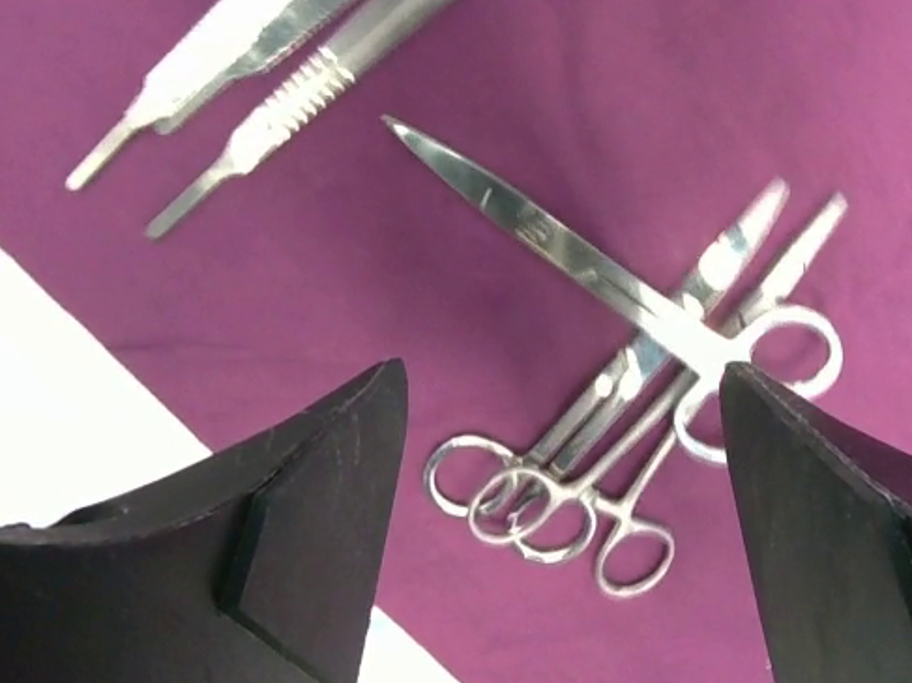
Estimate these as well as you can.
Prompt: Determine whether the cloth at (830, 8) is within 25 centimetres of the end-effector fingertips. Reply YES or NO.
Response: YES.

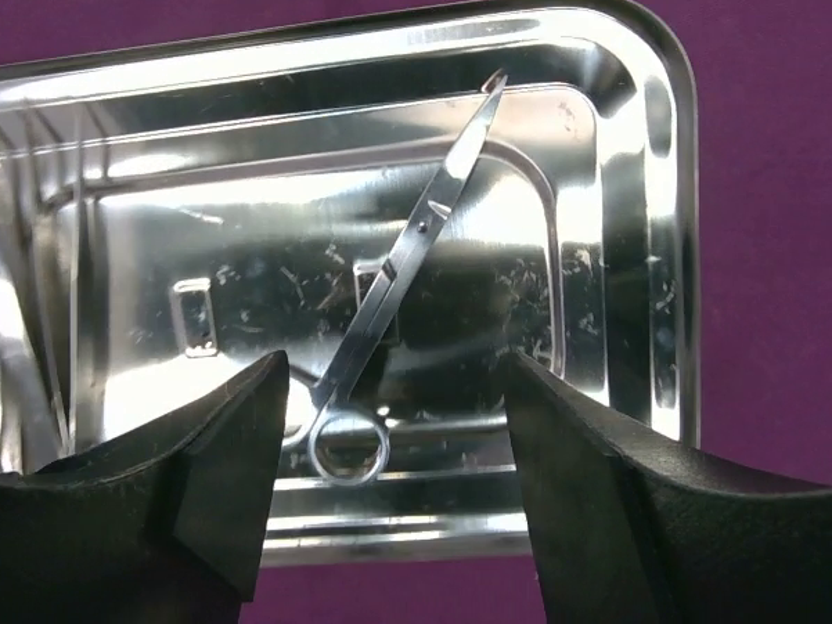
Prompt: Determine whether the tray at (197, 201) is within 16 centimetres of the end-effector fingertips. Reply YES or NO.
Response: YES.

